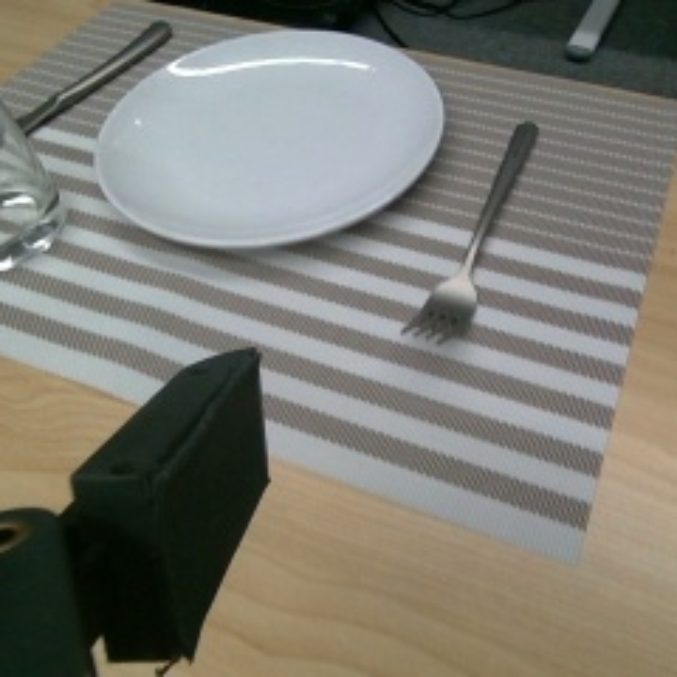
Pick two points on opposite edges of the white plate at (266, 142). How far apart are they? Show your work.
Real size ≈ 19.8 cm
Edge pixels: (100, 139), (438, 139)
Apparent size = 438 - 100 = 338 px
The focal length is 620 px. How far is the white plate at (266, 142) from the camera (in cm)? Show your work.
Depth = focal length * real size / apparent size = 620 * 19.8 / 338 = 36.3 cm
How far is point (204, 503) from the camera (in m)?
0.074
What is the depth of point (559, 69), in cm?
154.2
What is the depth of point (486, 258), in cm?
31.6
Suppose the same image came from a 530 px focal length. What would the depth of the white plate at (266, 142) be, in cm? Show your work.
Depth = focal length * real size / apparent size = 530 * 19.8 / 338 = 31.0 cm
